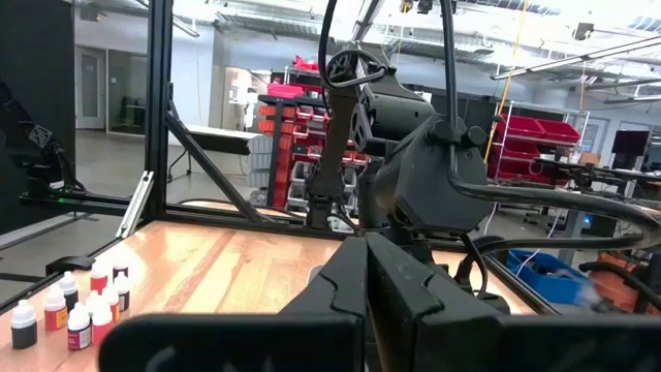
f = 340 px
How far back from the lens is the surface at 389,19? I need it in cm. 441.5
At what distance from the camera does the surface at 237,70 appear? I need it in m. 4.777
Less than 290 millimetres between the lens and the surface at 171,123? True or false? False.
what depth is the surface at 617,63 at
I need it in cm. 465.5
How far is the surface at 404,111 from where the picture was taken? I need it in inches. 11.7
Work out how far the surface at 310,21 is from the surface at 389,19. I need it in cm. 108.9
